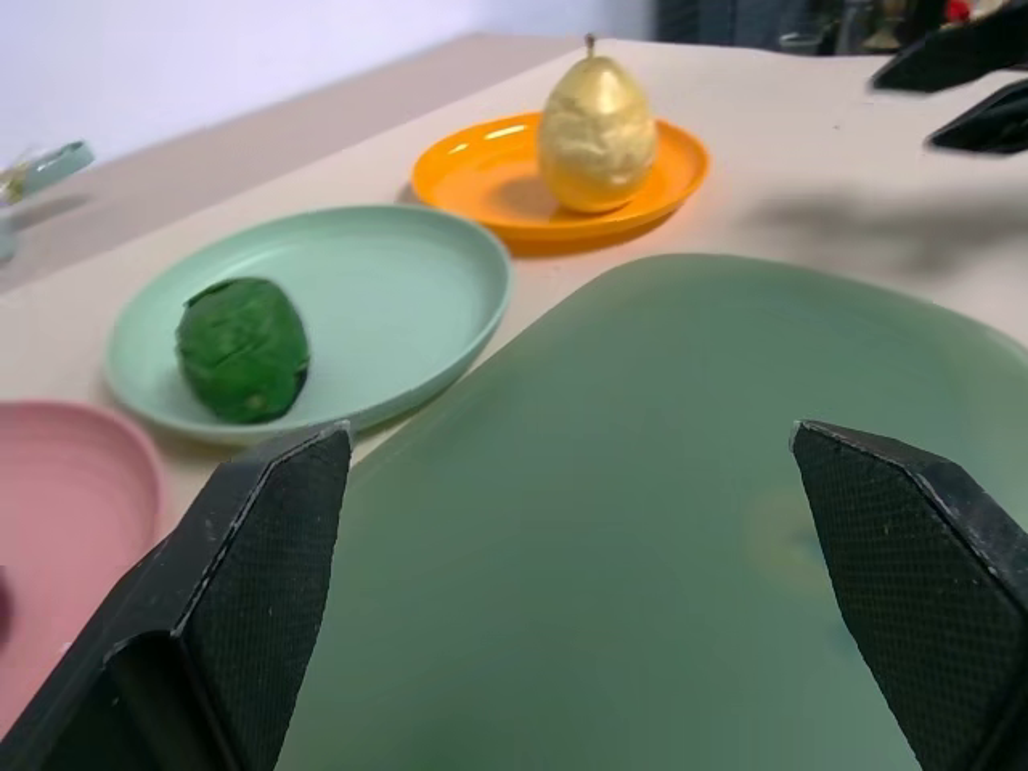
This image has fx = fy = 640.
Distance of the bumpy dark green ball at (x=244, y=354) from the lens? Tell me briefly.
Approximately 9.9 inches.
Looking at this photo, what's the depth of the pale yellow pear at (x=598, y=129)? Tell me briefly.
About 13.9 inches from the camera.
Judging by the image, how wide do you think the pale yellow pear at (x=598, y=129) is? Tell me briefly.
About 2.8 inches across.
